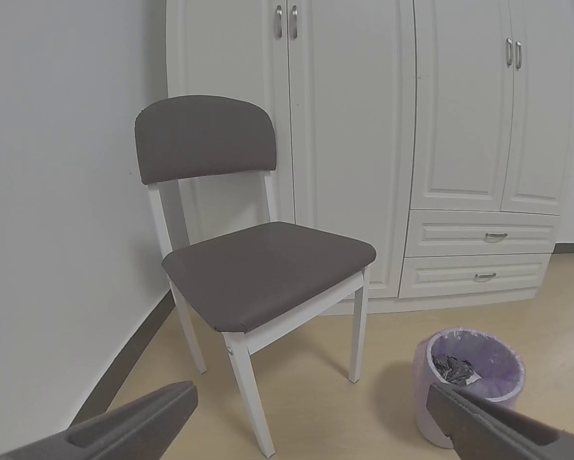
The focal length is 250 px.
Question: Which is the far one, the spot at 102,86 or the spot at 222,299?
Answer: spot at 102,86

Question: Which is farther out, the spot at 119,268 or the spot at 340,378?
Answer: spot at 119,268

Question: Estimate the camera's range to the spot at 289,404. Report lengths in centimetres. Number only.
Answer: 60.8

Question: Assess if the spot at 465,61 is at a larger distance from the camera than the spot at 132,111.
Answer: no

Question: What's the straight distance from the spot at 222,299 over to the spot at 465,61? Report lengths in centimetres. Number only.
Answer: 100.5

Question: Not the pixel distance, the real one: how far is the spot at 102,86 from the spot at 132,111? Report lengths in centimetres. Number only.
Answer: 18.7

